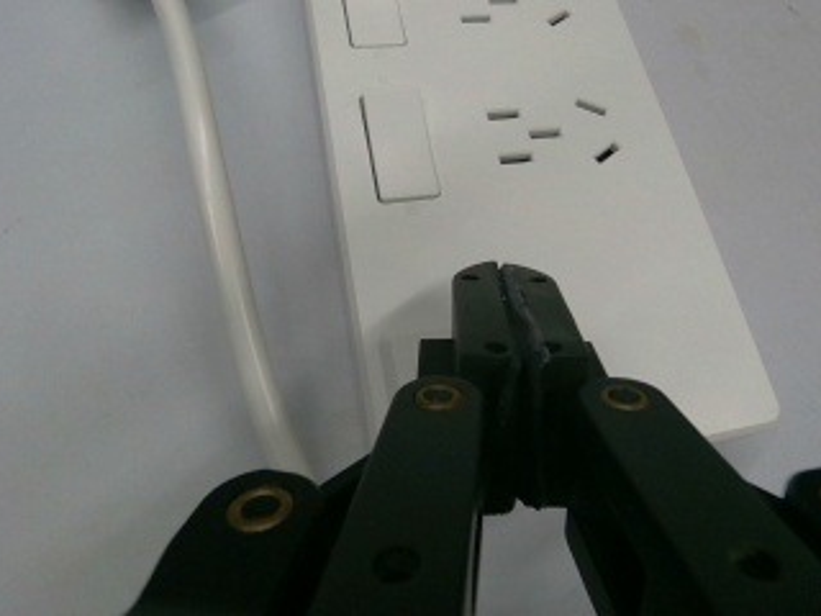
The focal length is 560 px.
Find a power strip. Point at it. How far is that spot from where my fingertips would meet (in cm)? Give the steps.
Where the fingertips would meet: pixel (511, 318), depth ≈ 11.2 cm
Power strip: pixel (634, 257), depth ≈ 12.0 cm
Forward = object depth - fingertip depth = 12.0 - 11.2 = 0.8 cm
Right of the fingertips ≈ 2.8 cm
Down from the fingertips ≈ -1.3 cm
Distance = √(forward² + right² + down²) = √(0.8² + 2.8² + (-1.3)²) = 3.2 cm
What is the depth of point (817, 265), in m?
0.164
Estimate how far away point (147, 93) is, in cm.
15.0
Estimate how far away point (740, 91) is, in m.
0.184
